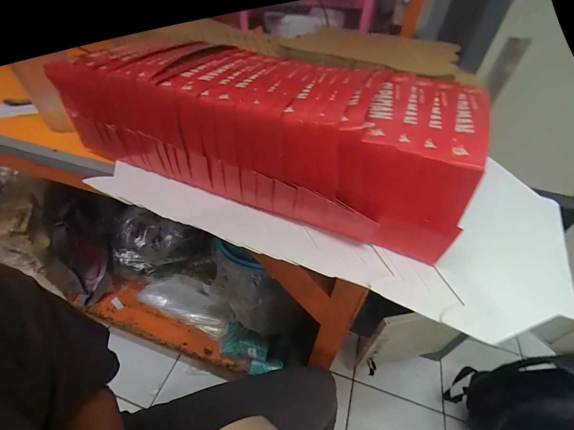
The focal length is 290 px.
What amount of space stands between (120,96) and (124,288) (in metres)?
0.769

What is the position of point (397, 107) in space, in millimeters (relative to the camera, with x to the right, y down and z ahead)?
(103, -100, 267)

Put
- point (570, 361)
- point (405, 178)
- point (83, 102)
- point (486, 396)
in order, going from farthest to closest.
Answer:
point (486, 396), point (570, 361), point (83, 102), point (405, 178)

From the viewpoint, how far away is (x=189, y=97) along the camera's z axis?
0.293m

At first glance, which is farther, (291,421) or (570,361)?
(570,361)

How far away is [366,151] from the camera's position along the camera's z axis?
0.786 ft

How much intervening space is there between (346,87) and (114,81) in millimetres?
244

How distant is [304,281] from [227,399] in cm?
27.5

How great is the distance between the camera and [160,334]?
33.22 inches

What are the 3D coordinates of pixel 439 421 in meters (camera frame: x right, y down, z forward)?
(0.479, 0.650, 0.900)

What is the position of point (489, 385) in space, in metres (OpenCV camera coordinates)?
(0.541, 0.455, 0.764)

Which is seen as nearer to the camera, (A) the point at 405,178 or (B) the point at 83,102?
(A) the point at 405,178

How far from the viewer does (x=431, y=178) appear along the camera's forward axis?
0.227 m

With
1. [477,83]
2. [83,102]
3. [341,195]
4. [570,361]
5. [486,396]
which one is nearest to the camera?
[341,195]

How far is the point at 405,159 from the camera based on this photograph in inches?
9.08

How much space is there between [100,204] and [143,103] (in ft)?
2.198

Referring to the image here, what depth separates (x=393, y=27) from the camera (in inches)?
22.95

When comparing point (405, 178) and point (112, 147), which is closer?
point (405, 178)

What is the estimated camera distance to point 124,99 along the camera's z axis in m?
0.315

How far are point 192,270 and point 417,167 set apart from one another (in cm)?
79.8

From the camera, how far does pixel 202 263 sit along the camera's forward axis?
2.871ft

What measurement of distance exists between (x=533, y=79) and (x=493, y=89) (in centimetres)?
6.5

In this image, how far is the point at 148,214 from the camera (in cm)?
82.3
